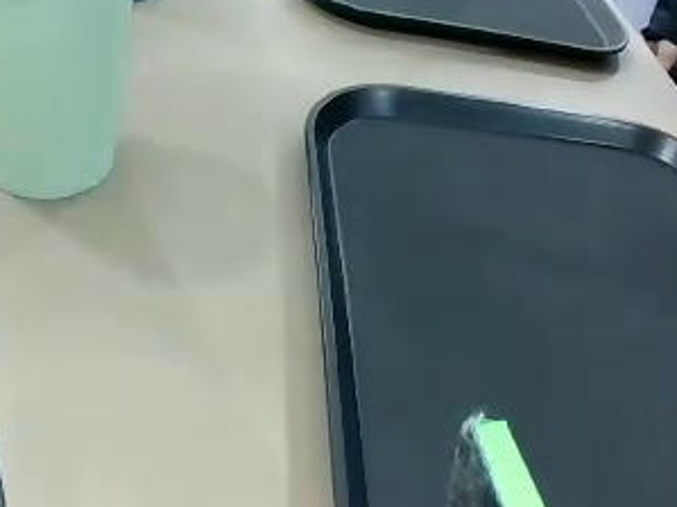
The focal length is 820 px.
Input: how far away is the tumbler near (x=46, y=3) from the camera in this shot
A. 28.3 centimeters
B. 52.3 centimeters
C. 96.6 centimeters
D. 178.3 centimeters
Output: A.
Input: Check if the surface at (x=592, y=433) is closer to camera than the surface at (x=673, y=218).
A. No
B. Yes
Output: B.
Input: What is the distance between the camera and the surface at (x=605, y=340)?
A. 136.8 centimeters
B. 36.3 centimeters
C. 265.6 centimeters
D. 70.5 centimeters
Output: B.
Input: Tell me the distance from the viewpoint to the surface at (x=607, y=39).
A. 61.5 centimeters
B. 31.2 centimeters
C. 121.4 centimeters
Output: A.
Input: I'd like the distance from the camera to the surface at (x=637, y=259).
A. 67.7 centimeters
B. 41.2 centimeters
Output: B.
